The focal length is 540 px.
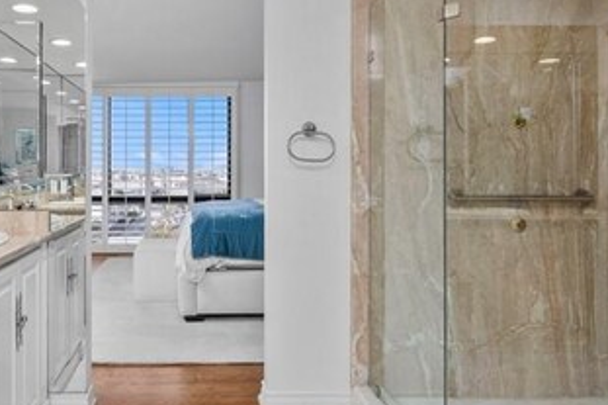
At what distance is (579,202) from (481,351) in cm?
81

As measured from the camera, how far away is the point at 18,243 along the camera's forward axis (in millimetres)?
2024

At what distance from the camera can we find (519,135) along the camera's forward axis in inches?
108

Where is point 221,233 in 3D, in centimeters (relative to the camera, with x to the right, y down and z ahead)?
(-65, 24, 410)

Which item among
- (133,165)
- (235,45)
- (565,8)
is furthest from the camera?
(133,165)

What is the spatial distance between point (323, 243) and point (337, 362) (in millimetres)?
600

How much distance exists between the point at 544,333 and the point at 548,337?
0.02 meters

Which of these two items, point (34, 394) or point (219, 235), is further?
point (219, 235)

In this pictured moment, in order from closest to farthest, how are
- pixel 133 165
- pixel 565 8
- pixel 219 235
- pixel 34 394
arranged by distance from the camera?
pixel 34 394, pixel 565 8, pixel 219 235, pixel 133 165

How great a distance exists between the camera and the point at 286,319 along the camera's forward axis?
277cm

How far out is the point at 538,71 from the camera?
269 centimetres

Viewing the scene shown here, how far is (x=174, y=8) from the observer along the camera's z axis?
397 centimetres

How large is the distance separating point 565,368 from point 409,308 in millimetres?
741

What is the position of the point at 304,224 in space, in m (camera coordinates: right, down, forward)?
(-0.02, 0.10, 2.75)

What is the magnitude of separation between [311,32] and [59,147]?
142 cm

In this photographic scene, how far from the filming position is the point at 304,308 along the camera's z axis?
2.78 metres

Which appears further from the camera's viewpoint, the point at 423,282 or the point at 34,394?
the point at 423,282

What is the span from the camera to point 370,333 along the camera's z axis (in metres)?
2.85

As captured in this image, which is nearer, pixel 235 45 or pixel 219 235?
pixel 219 235

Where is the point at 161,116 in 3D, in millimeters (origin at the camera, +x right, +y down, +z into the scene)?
(-2023, -1210, 7251)

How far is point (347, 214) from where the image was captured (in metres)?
2.80

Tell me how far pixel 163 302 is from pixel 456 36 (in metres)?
3.14

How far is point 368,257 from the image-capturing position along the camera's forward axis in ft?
9.27
